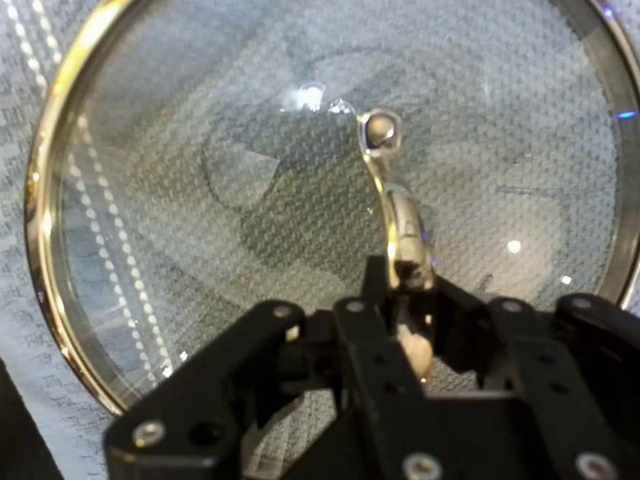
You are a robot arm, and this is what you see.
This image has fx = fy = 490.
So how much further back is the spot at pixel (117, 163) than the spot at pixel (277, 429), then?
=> 7.0cm
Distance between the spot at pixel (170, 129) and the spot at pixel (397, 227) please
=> 9.3cm
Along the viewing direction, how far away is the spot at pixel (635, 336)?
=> 11.3cm
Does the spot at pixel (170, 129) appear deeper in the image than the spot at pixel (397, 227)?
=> yes
